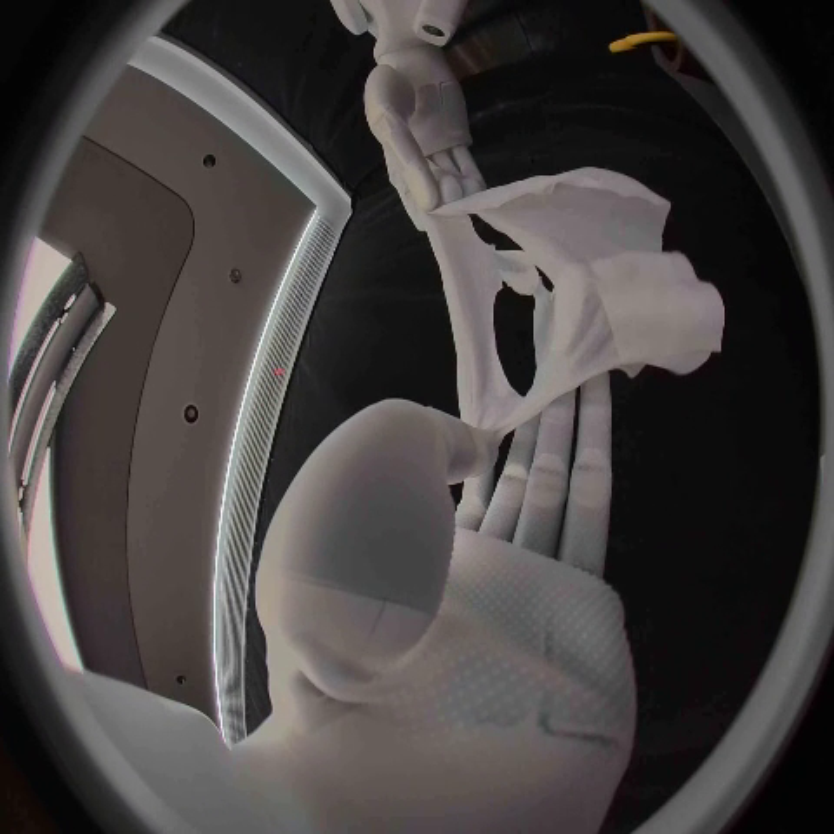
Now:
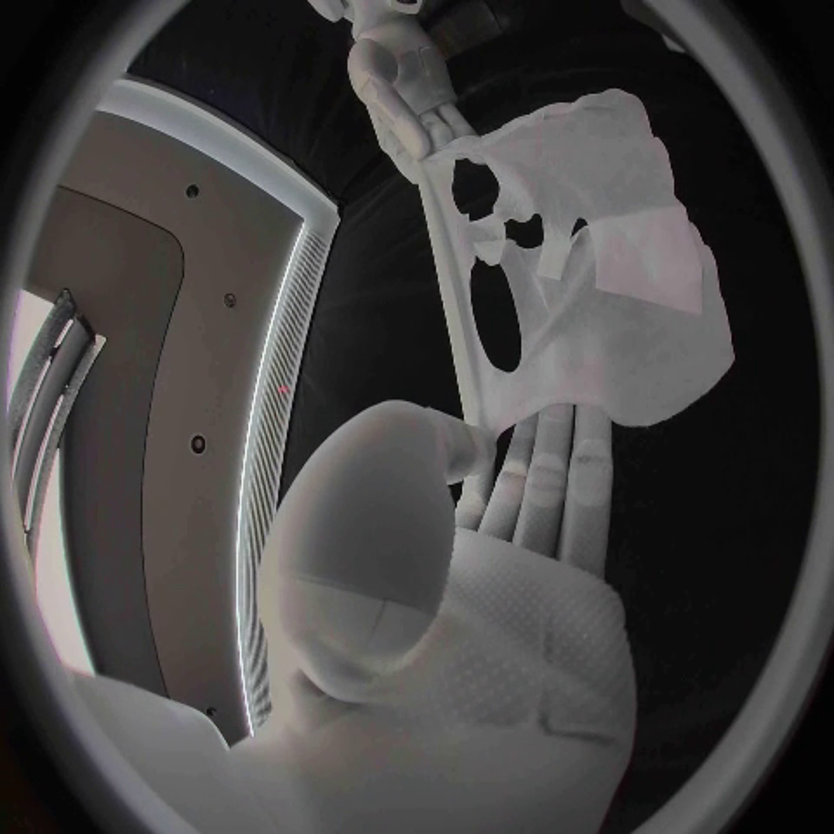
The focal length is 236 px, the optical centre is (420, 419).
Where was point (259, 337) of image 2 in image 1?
[261, 318]
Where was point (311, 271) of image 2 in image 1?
[318, 259]
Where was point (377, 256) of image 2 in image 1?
[385, 256]
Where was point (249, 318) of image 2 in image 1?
[252, 297]
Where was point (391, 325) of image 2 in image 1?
[391, 329]
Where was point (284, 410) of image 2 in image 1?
[278, 393]
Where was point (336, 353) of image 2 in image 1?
[335, 346]
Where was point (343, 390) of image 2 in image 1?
[338, 383]
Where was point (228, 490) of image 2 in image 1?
[216, 465]
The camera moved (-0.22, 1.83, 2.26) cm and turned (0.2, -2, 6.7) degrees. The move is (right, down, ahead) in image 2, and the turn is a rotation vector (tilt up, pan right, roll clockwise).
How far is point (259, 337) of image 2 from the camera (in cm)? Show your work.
Same point in image 1: (261, 318)
Lens distortion: too large to triangulate
Estimated depth: about 105.2 cm
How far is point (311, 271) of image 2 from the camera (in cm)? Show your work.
Same point in image 1: (318, 259)
Lens distortion: too large to triangulate
Estimated depth: about 123.8 cm
